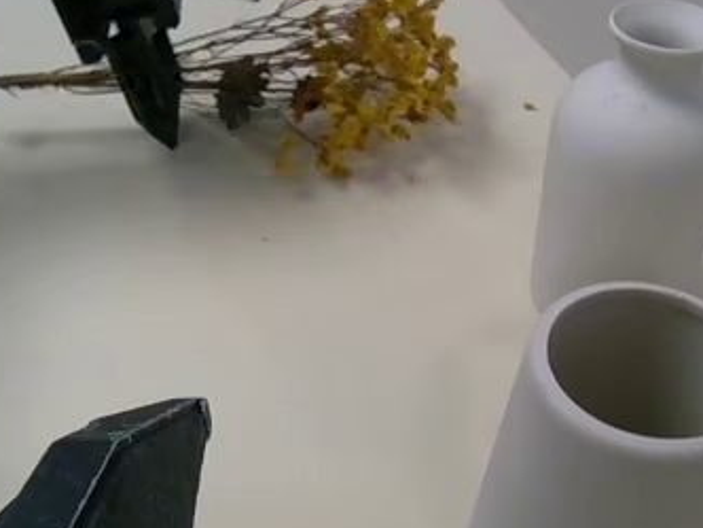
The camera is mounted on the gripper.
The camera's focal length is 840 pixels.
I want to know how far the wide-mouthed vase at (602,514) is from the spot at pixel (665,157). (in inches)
About 7.1 in.
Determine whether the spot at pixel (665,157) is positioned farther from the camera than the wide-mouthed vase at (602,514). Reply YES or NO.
YES.
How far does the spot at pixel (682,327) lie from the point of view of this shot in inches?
About 8.2 in.
